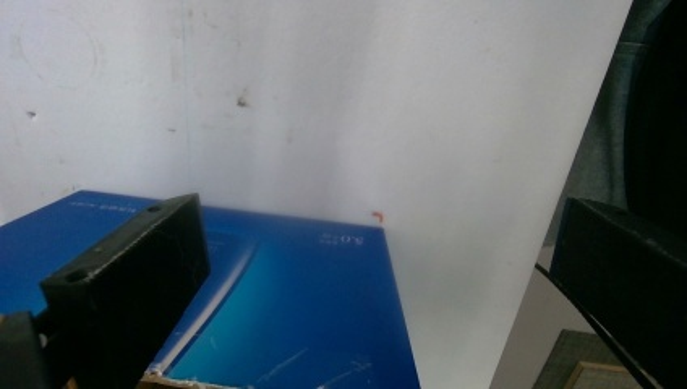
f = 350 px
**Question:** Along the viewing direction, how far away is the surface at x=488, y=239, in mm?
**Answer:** 296 mm.

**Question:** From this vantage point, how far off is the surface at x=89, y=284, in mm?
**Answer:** It's roughly 55 mm from the lens.

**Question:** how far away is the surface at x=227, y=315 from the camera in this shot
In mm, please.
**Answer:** Looks like 174 mm.

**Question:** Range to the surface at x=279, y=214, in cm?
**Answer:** The surface at x=279, y=214 sits about 28.5 cm away.

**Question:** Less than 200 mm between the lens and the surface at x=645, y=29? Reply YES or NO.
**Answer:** NO

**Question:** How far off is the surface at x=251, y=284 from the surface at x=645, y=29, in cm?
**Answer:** About 41.9 cm, straight-line.

